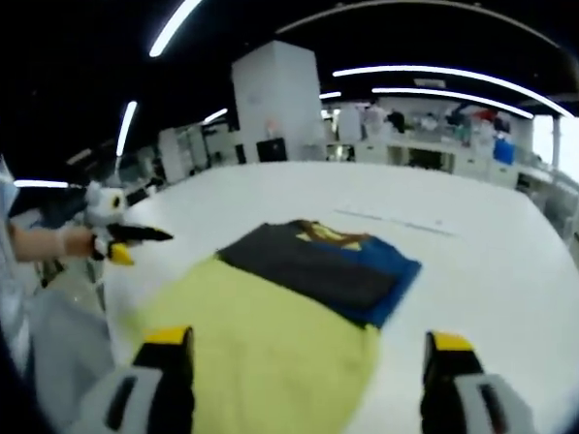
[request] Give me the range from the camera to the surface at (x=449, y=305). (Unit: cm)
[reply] 18.9 cm
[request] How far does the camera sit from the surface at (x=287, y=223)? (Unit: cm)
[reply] 47.5 cm
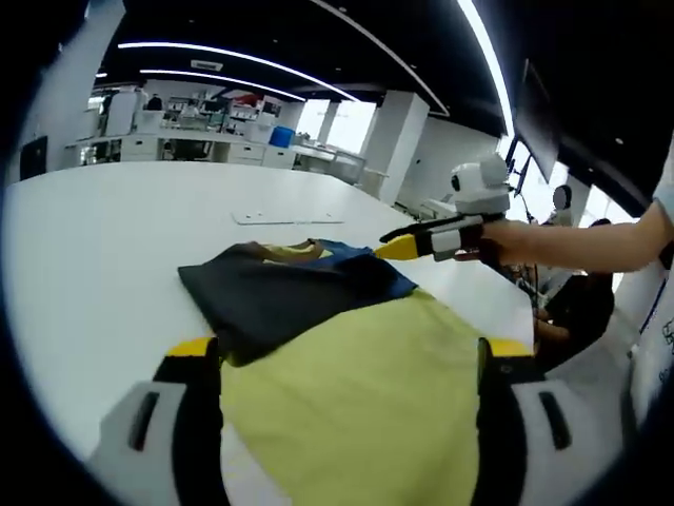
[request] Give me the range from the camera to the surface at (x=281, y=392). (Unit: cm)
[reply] 15.3 cm
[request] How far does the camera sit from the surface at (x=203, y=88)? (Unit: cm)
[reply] 395.2 cm
